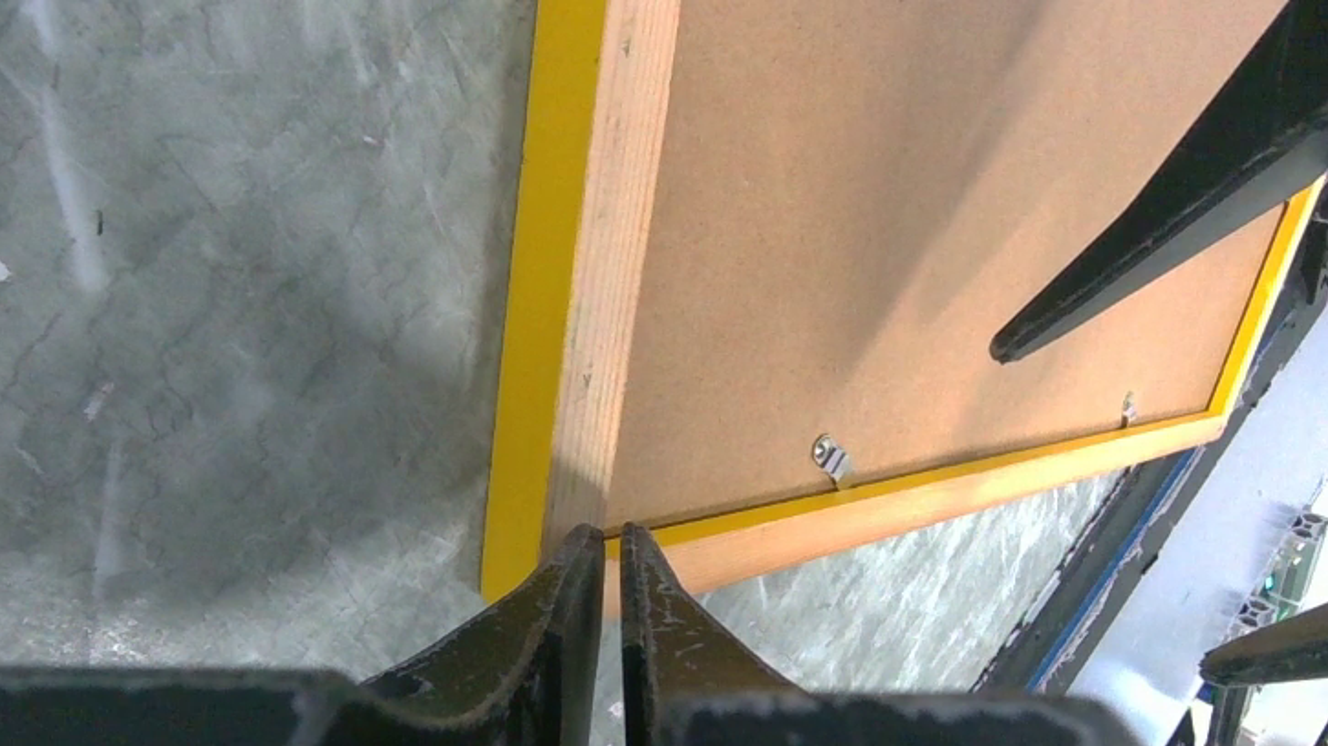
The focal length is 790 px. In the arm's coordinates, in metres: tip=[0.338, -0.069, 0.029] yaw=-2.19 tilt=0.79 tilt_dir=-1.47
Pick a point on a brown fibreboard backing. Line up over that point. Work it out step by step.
Brown fibreboard backing: at (911, 145)
Spot straight below the gripper: (541, 491)
Error right in the image ≈ 0.100 m
Error up in the image ≈ 0.068 m
Image right, in the arm's axes = (cos(yaw), sin(yaw)) = (cos(-2.19), sin(-2.19)) = (-0.580, -0.814)
Image up, in the arm's axes = (-sin(yaw), cos(yaw)) = (0.814, -0.580)
Move = error right · image right + error up · image up = 0.100 · (-0.580, -0.814) + 0.068 · (0.814, -0.580) = (-0.003, -0.121) m
Target = tip + move = (0.338, -0.069) + (-0.003, -0.121) = (0.335, -0.190) m
Length of the move = √((-0.003)² + (-0.121)²) = 0.121 m
Lined up to begin with (within 0.02 m)? 0.121 ≥ 0.02, so no
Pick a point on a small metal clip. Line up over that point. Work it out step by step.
Small metal clip: at (831, 458)
Spot straight below the gripper: (541, 491)
Error right in the image ≈ 0.083 m
Error up in the image ≈ -0.010 m, after correcting for the viewing angle (in raw pixels, the point is above the landing spot)
Image right, in the arm's axes = (cos(yaw), sin(yaw)) = (cos(-2.19), sin(-2.19)) = (-0.580, -0.814)
Image up, in the arm's axes = (-sin(yaw), cos(yaw)) = (0.814, -0.580)
Move = error right · image right + error up · image up = 0.083 · (-0.580, -0.814) + (-0.010) · (0.814, -0.580) = (-0.056, -0.062) m
Target = tip + move = (0.338, -0.069) + (-0.056, -0.062) = (0.282, -0.131) m
Length of the move = √((-0.056)² + (-0.062)²) = 0.084 m
Lined up to begin with (within 0.02 m)? 0.084 ≥ 0.02, so no
